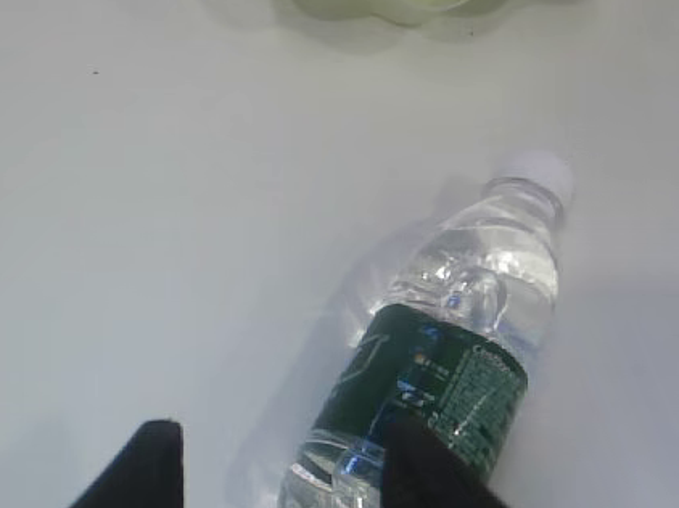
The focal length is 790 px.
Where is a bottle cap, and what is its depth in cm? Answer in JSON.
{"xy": [541, 166], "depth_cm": 31.8}
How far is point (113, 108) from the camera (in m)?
0.393
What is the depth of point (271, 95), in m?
0.394
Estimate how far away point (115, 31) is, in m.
0.418
